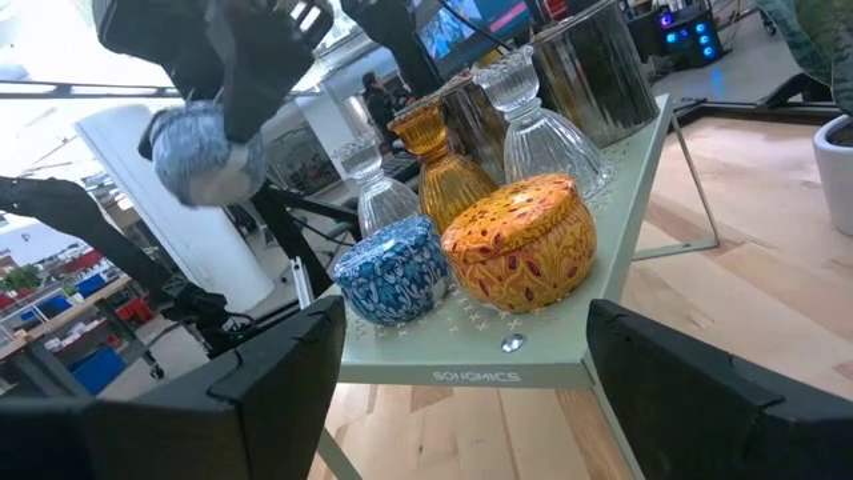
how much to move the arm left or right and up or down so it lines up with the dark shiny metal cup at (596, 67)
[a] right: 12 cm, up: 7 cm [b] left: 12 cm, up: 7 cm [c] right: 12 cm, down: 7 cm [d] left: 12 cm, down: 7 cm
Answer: [a] right: 12 cm, up: 7 cm
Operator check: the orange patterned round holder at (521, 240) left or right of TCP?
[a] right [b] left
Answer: [a] right
